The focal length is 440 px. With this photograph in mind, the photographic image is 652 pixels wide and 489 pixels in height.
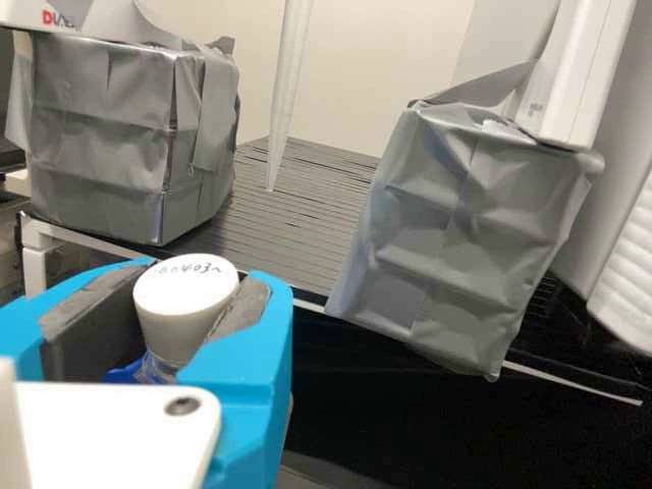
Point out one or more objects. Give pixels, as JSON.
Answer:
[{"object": "bottle", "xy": [185, 293]}]

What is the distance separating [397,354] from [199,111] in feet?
0.63

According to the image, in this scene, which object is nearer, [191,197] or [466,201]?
[466,201]

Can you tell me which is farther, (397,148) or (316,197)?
(316,197)

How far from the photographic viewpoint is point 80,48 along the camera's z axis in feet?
0.80

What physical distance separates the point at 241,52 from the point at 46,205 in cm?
50.6

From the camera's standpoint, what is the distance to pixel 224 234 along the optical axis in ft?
1.05

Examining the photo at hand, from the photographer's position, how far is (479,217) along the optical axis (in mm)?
200

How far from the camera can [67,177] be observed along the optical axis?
0.27 meters

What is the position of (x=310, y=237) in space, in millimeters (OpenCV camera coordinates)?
(-12, -6, 345)

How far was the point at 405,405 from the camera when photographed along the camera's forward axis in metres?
0.29

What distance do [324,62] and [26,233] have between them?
0.51 meters

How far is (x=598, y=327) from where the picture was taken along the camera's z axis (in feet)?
0.71

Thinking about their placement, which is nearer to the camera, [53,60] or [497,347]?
[497,347]

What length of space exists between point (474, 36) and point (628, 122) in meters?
0.29

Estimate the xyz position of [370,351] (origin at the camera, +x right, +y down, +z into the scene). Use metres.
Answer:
(0.028, 0.067, 0.277)

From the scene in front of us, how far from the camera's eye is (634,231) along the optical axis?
0.20 m

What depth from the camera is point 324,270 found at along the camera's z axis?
297mm
